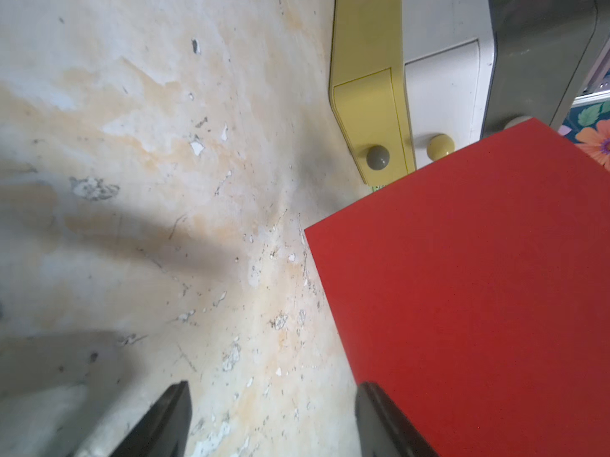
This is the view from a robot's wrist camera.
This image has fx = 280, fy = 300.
Operator: Of the two, the surface at x=553, y=114 and the surface at x=201, y=201, which is closest to the camera?
Robot: The surface at x=201, y=201
Operator: What depth would a depth sensor at the camera report for the surface at x=172, y=203?
Robot: Roughly 4.6 inches
Operator: I want to know how far the surface at x=222, y=61 is from the camera.
Robot: Roughly 6.0 inches
Operator: Checking: how far is the surface at x=201, y=201 from the surface at x=76, y=427?
Robot: Roughly 3.5 inches
Operator: Is the surface at x=20, y=362 less than 1 inch from the camera? Answer yes or no.
Robot: No
